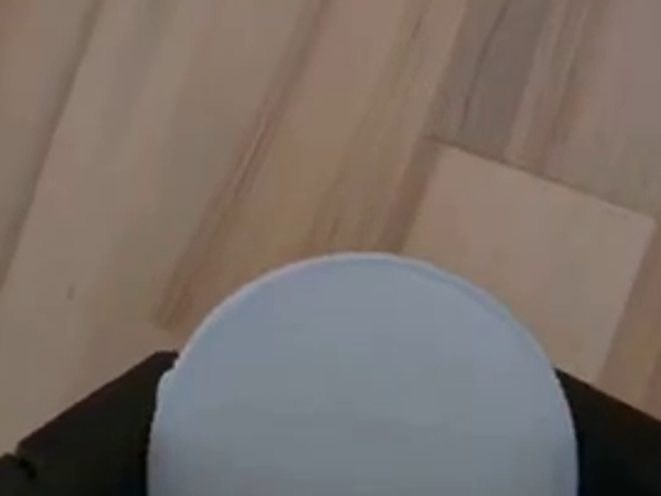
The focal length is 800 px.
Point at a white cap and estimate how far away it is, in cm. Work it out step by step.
Location: (363, 450)
Endpoints: (149, 473), (575, 473)
Apparent size = 575 − 149 = 426 px
Physical size ≈ 4.4 cm
Distance from the camera = focal length × physical size ÷ apparent size = 800 × 4.4 ÷ 426 = 8.3 cm
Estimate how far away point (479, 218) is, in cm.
14.9
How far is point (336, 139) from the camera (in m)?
0.15
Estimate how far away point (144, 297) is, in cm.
15.4
